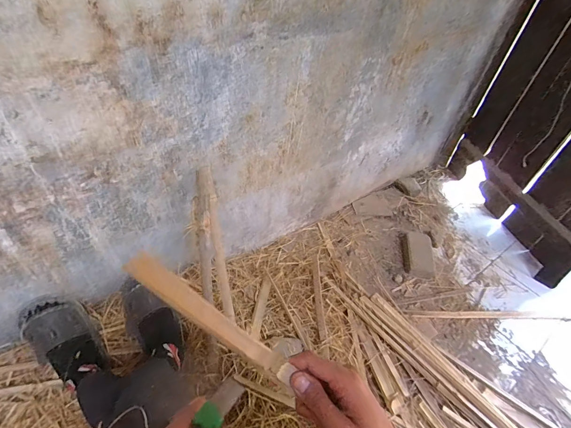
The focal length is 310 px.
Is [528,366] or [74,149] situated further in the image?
[528,366]

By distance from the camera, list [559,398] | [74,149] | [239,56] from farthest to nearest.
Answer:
[559,398], [239,56], [74,149]

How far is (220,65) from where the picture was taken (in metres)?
0.712

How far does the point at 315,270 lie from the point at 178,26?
33.91 inches

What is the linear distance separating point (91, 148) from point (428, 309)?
1.166m

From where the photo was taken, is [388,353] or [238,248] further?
[238,248]

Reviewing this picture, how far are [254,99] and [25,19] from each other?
1.534ft

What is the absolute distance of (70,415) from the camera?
798 mm

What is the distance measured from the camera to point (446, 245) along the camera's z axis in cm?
135.9

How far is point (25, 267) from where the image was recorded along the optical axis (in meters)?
0.718

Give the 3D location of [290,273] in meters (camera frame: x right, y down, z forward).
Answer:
(0.020, 0.224, 1.155)

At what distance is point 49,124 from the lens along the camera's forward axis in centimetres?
58.2

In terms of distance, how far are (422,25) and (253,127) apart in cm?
67.1

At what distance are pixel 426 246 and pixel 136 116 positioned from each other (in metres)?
1.196

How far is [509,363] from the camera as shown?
103.4 cm

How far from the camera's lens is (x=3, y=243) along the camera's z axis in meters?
0.660

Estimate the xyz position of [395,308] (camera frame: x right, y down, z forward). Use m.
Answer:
(0.394, 0.338, 1.106)

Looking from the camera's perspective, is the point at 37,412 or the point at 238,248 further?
the point at 238,248

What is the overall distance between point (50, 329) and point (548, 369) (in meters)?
1.512

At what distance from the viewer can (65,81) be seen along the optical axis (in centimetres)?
55.7

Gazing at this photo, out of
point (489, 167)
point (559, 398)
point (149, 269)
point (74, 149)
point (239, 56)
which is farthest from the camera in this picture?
point (489, 167)

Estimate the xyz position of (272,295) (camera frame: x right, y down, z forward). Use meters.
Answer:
(-0.046, 0.282, 1.066)

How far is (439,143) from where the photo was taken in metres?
1.640
